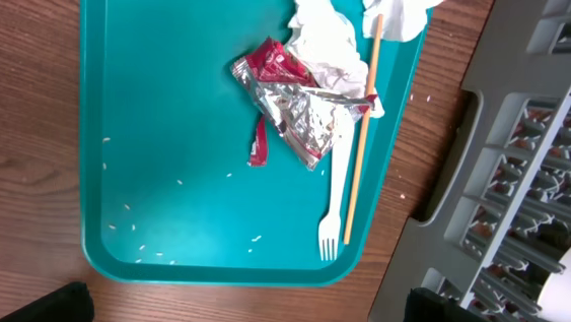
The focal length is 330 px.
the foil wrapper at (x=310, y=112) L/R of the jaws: right
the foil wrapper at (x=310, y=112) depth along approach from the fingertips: 22.4 centimetres
